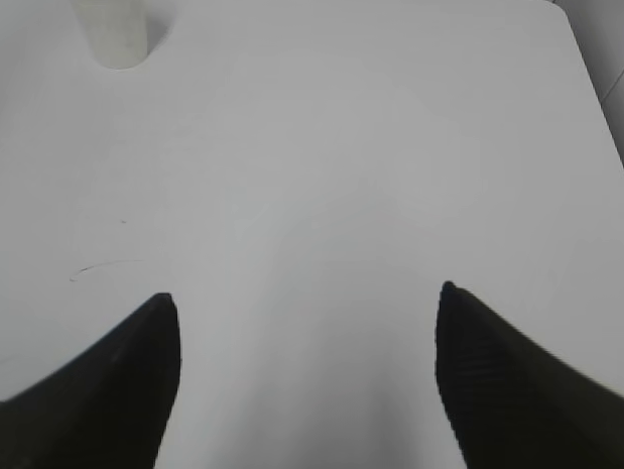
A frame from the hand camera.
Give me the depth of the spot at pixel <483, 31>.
0.575 metres.

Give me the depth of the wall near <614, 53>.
0.557 metres.

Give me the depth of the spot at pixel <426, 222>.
0.409 metres.

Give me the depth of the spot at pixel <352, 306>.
0.360 metres.

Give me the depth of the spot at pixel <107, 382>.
0.082 metres.

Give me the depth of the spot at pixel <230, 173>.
0.420 metres.

